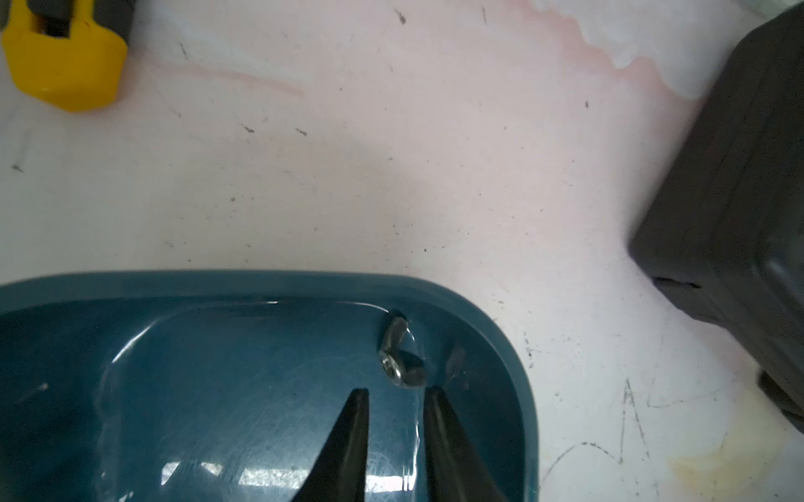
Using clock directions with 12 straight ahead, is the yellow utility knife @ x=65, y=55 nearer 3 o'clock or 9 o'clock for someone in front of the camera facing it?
3 o'clock
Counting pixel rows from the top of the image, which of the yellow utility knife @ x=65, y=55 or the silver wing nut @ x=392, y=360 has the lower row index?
the yellow utility knife
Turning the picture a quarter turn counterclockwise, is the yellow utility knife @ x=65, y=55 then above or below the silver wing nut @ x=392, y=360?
below
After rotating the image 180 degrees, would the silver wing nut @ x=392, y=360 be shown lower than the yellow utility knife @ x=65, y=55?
no
